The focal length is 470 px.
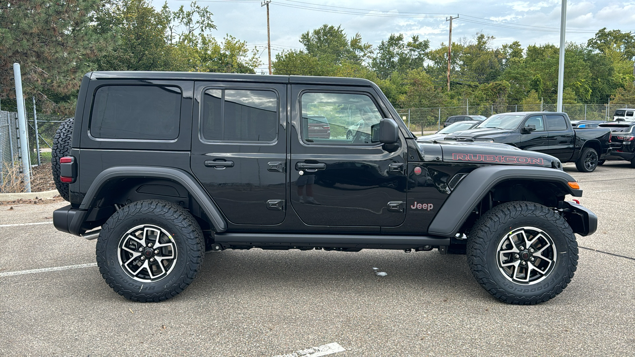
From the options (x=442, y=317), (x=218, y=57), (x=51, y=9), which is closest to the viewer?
(x=442, y=317)

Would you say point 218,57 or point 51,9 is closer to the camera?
point 51,9

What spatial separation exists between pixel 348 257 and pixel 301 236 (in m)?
1.48

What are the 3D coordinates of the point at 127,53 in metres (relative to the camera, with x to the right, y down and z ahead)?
(-11.84, -7.79, 29.09)

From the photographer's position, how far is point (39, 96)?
15969mm

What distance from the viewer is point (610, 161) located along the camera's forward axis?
17.8 meters

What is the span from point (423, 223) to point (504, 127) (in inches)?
362

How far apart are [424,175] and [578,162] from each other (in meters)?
11.6

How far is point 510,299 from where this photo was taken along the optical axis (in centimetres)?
398

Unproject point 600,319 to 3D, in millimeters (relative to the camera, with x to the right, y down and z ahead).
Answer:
(2230, 1108, 3684)

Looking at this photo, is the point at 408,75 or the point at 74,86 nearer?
the point at 74,86

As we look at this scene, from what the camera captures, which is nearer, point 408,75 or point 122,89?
point 122,89

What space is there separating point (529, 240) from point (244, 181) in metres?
2.52

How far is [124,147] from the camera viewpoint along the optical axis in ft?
13.4

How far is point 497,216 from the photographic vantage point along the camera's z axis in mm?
4008

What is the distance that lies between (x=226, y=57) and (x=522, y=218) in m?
51.3

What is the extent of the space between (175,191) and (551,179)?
131 inches

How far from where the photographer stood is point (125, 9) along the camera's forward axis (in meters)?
31.1

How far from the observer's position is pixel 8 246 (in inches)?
226

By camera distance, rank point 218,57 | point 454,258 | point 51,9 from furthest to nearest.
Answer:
point 218,57, point 51,9, point 454,258

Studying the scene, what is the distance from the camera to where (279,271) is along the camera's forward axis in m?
4.90

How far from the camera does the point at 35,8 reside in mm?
14406

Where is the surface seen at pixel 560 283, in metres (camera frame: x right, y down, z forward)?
(2.07, 0.89, 3.98)
